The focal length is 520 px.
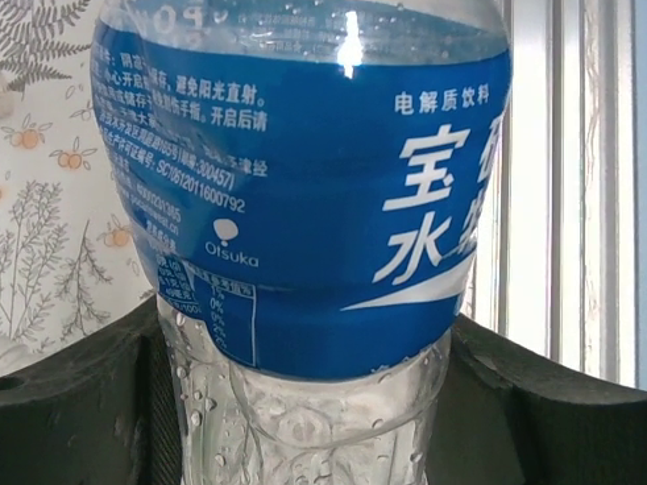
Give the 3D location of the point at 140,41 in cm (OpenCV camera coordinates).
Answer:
(-2.2, -2.4, 6.0)

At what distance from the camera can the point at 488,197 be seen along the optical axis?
311 millimetres

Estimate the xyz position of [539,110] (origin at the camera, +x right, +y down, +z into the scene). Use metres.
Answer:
(0.130, -0.080, 0.314)

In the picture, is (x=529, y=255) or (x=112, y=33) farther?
(x=529, y=255)

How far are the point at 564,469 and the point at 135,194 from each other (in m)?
0.066

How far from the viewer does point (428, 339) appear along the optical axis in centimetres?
7.9

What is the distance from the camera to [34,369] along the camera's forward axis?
7.8 cm

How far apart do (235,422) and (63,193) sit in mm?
286

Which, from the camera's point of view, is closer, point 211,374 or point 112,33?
point 112,33

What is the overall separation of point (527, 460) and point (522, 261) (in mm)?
251

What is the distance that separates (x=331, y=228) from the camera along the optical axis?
6.1 centimetres

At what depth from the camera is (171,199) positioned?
2.61 inches

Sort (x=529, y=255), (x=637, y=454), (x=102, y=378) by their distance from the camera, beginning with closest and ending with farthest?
(x=637, y=454)
(x=102, y=378)
(x=529, y=255)

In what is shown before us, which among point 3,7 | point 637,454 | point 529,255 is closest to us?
point 637,454

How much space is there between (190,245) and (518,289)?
270mm

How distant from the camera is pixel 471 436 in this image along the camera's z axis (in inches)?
3.57

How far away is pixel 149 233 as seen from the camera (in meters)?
0.075

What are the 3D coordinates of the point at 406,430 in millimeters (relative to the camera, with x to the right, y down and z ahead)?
(15, 34, 96)

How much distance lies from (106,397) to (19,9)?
0.369 meters

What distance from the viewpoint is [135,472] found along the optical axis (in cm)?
9.1

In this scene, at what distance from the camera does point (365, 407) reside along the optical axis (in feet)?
0.280

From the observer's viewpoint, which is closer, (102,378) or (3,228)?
(102,378)
